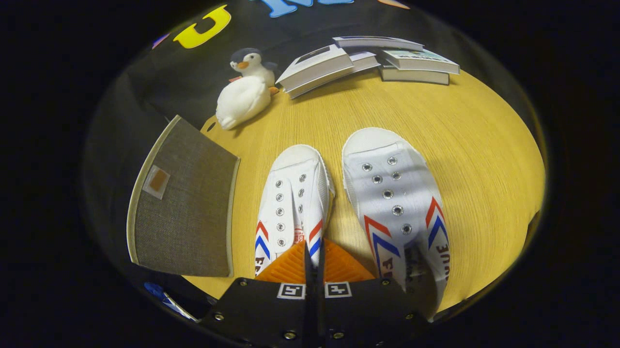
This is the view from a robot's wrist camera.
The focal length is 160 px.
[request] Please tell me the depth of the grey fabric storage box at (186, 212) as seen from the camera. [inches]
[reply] 6.5 inches
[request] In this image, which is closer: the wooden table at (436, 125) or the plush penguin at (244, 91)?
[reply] the wooden table
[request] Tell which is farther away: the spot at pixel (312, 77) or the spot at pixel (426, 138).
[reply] the spot at pixel (312, 77)
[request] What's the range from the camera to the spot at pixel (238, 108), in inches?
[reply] 12.7 inches
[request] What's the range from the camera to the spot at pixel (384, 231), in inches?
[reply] 4.6 inches
